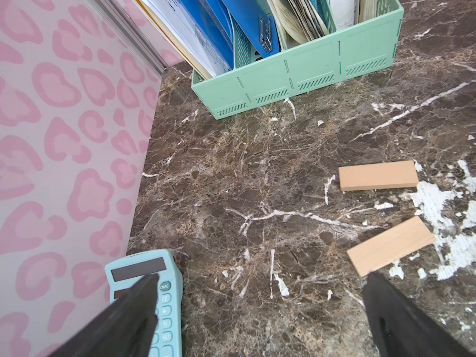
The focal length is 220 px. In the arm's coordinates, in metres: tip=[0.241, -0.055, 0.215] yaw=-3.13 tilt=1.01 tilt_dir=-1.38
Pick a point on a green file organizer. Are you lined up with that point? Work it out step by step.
Green file organizer: at (356, 51)
Spot straight below the gripper: (308, 291)
Offset right in the image: about 0.112 m
Offset up in the image: about 0.297 m
Image right, in the arm's axes = (cos(yaw), sin(yaw)) = (cos(-3.13), sin(-3.13)) = (-1.000, -0.012)
Image up, in the arm's axes = (-sin(yaw), cos(yaw)) = (0.012, -1.000)
Move = offset right * image right + offset up * image up = 0.112 * (-1.000, -0.012) + 0.297 * (0.012, -1.000) = (-0.108, -0.298) m
Goal = tip + move = (0.241, -0.055) + (-0.108, -0.298) = (0.133, -0.353) m
Distance to move = sqrt((-0.108)^2 + (-0.298)^2) = 0.317 m
Lined up (within 0.02 m)? 0.317 >= 0.02, so no
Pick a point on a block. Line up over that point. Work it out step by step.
Block: at (406, 238)
Spot straight below the gripper: (308, 291)
Offset right in the image: about 0.118 m
Offset up in the image: about 0.049 m
Image right, in the arm's axes = (cos(yaw), sin(yaw)) = (cos(-3.13), sin(-3.13)) = (-1.000, -0.012)
Image up, in the arm's axes = (-sin(yaw), cos(yaw)) = (0.012, -1.000)
Move = offset right * image right + offset up * image up = 0.118 * (-1.000, -0.012) + 0.049 * (0.012, -1.000) = (-0.117, -0.050) m
Goal = tip + move = (0.241, -0.055) + (-0.117, -0.050) = (0.124, -0.105) m
Distance to move = sqrt((-0.117)^2 + (-0.050)^2) = 0.127 m
Lined up already (within 0.02 m)? 0.127 >= 0.02, so no
